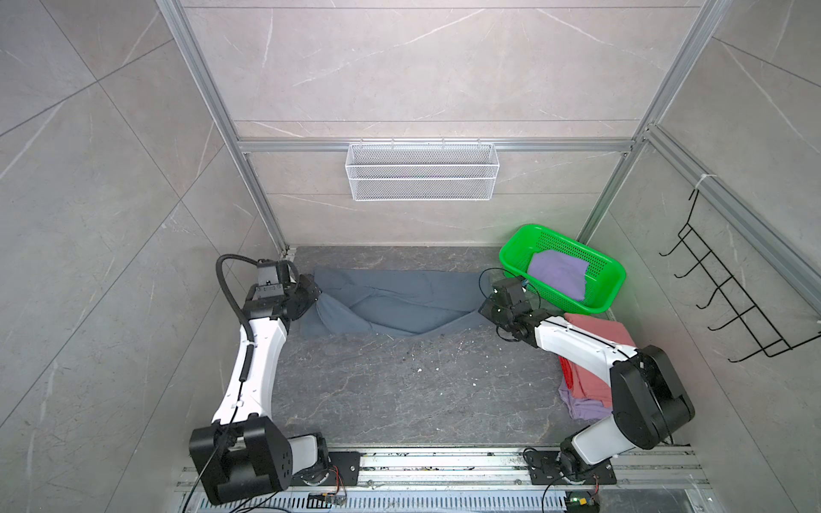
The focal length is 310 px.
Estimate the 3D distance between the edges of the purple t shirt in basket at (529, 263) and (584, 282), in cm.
19.2
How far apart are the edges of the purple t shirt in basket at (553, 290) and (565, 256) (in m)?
0.15
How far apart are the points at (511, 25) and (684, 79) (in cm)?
46.9
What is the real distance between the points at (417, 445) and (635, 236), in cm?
89.8
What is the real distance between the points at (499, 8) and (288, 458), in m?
0.97
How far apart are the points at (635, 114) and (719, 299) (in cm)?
54.0
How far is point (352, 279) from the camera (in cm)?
111.8
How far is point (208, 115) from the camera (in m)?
0.84
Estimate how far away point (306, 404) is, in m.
0.86
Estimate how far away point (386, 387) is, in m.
0.88
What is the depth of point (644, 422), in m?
0.44
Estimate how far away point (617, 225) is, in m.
1.06
